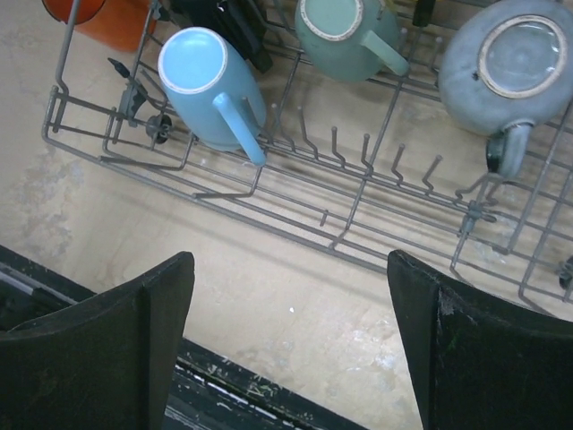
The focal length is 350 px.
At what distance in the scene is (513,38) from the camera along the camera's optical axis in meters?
0.237

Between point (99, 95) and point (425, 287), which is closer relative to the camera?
point (425, 287)

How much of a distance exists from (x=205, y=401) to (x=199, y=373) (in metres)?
0.038

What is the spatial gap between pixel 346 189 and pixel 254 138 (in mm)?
133

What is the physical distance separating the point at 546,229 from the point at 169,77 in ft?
1.257

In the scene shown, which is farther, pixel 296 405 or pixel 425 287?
pixel 296 405

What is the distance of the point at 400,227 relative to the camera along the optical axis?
0.389 meters

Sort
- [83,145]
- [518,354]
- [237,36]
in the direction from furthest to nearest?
1. [83,145]
2. [237,36]
3. [518,354]

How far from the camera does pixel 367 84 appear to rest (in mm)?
384

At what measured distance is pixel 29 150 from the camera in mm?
497

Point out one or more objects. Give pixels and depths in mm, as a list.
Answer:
- grey cup [510, 67]: 239 mm

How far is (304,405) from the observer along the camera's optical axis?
0.431 meters

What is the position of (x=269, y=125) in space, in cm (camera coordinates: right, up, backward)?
(-2.7, 11.0, -41.4)

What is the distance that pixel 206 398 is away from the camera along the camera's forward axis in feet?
1.502

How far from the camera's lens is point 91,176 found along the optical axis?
0.476 metres

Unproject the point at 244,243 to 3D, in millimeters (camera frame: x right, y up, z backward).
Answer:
(-58, -29, -433)

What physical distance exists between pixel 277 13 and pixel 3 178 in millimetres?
460

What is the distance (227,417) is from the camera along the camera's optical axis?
45.2 cm
